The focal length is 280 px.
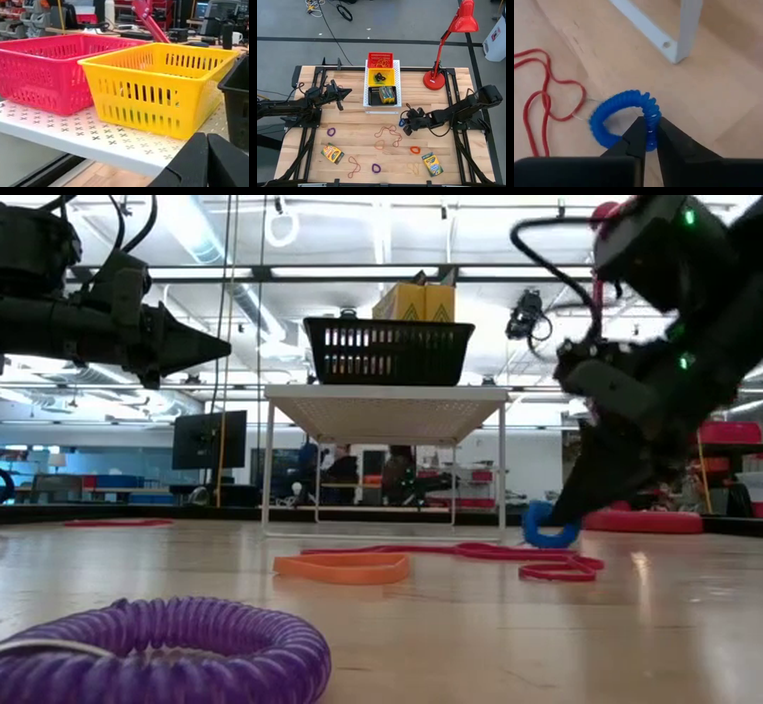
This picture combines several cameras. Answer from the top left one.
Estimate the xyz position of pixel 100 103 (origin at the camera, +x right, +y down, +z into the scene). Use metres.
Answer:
(-0.020, 0.009, 0.257)

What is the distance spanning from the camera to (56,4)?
2.745 meters

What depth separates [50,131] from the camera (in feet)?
0.832

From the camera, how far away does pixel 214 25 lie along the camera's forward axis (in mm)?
2441

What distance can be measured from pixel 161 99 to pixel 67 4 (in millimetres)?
2615

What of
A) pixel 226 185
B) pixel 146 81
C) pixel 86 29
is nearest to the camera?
pixel 226 185

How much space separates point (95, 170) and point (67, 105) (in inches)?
7.68

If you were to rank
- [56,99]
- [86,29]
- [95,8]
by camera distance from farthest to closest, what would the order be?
[95,8] → [86,29] → [56,99]

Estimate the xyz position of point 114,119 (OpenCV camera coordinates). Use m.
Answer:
(-0.008, 0.023, 0.259)

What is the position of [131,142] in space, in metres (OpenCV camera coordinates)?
(0.006, 0.040, 0.229)

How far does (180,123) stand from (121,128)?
2.29 inches

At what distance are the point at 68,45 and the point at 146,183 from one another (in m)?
0.218

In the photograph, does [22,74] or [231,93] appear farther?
[22,74]

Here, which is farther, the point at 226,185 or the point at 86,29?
the point at 86,29

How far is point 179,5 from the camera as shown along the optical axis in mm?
4717

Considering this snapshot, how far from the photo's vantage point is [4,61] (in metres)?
0.291

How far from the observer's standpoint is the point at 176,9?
4.740m

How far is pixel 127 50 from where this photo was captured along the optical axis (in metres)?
0.306

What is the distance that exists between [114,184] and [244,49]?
73.55 inches

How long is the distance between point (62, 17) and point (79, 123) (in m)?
2.449

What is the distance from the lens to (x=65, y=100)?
27.2 centimetres

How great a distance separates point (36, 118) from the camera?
0.916ft

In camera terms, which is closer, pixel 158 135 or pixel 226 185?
pixel 226 185
